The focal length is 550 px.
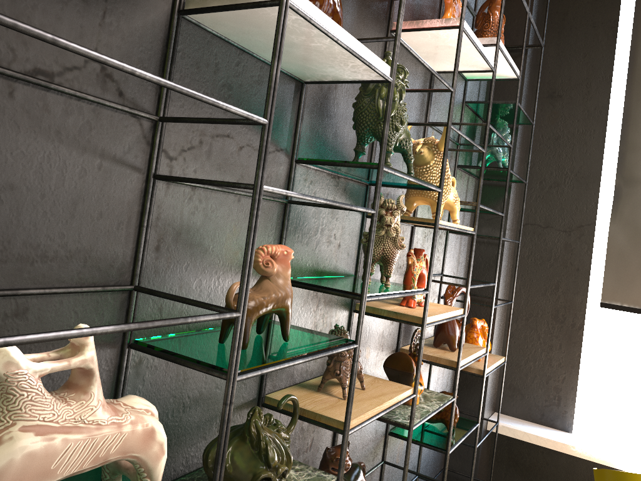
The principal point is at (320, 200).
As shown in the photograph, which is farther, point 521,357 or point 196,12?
point 521,357

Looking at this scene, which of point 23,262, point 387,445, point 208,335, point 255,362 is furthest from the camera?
point 387,445

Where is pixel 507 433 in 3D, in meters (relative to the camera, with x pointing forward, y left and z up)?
(3.17, -1.07, -1.34)

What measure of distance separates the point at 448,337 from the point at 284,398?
1.26 metres

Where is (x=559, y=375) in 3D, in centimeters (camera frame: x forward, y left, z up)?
(324, -140, -102)

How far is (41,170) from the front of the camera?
904mm

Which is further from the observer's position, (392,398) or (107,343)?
(392,398)

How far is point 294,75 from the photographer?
149 cm

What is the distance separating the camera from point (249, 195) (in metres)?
1.37

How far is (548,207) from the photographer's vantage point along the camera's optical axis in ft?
11.0

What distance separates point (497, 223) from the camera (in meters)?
3.22

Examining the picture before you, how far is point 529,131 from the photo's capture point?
3.47m

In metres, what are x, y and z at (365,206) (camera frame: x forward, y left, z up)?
(1.96, -0.16, -0.02)

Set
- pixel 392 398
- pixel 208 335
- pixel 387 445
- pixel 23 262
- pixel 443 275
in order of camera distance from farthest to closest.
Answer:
pixel 443 275
pixel 387 445
pixel 392 398
pixel 208 335
pixel 23 262

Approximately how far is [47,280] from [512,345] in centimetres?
304

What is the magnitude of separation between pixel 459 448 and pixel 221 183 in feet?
9.18

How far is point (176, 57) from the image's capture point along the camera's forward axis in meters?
1.13

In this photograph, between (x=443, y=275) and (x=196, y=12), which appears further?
(x=443, y=275)

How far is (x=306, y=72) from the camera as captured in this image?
4.75ft

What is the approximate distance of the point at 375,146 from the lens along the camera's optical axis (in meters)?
1.97

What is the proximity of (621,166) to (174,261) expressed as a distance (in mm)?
2899

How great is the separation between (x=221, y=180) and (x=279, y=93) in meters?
0.31

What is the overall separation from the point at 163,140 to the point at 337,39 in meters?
0.41
